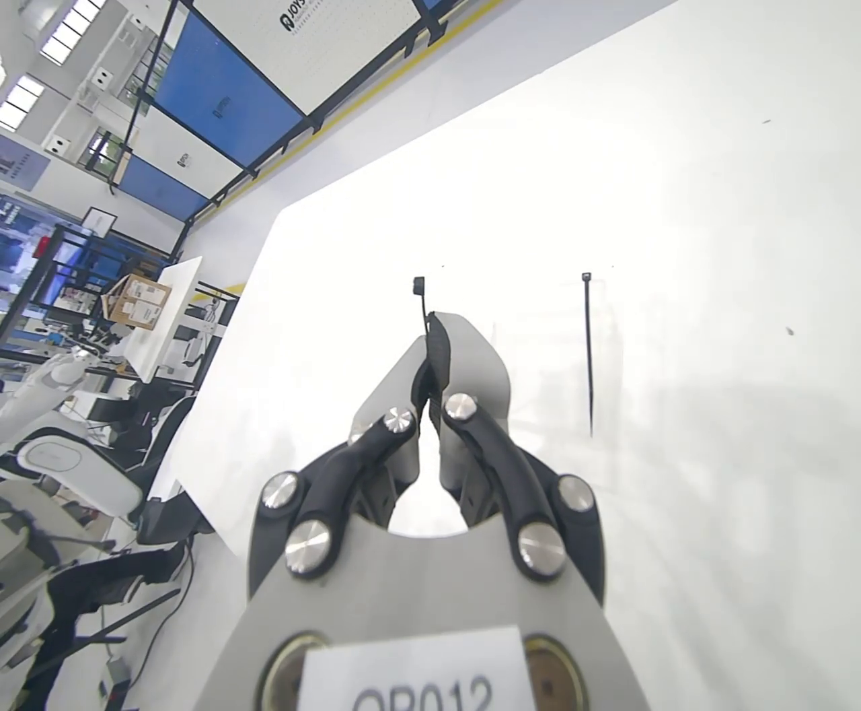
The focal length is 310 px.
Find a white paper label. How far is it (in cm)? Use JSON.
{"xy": [461, 670], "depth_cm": 4.6}
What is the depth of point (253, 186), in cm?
322.1
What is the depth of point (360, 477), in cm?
7.2
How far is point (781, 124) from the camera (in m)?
0.180
